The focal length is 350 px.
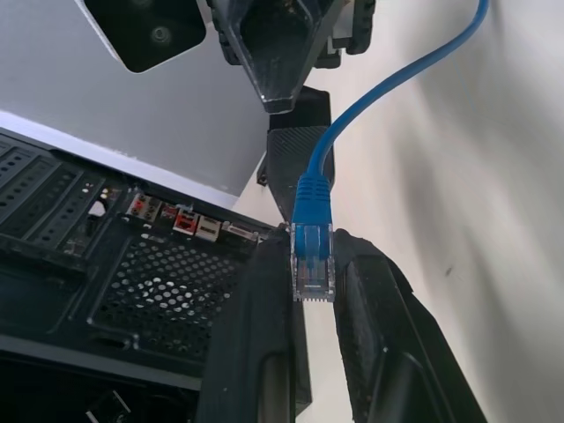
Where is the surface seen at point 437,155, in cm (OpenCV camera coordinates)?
(9.4, -3.5, 20.9)

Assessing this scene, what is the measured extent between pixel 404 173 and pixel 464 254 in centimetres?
8.5

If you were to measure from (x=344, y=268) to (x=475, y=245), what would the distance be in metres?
0.109

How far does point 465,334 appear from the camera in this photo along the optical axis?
14.8 cm

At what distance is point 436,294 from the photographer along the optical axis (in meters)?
0.171

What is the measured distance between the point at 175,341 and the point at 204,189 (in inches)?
24.07

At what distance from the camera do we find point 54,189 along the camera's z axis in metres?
0.287

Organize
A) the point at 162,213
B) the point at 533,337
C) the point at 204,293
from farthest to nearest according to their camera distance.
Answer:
1. the point at 162,213
2. the point at 204,293
3. the point at 533,337

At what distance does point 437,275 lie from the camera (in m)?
0.175

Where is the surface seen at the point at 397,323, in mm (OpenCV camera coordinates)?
(21, 20, 64)

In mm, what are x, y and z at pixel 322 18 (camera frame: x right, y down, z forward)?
(9, -46, 81)

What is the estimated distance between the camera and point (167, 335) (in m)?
0.233

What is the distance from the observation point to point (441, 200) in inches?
7.56

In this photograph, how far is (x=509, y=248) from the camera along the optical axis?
143 millimetres

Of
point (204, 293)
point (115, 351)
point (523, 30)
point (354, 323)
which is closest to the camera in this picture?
point (354, 323)

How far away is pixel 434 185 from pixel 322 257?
0.142m

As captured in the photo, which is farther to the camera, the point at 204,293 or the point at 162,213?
the point at 162,213

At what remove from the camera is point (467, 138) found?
7.45 inches

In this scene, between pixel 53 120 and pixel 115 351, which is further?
pixel 53 120

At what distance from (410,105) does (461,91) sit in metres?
0.052

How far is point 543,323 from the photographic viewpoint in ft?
0.398

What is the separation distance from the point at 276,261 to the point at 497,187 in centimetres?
13.1
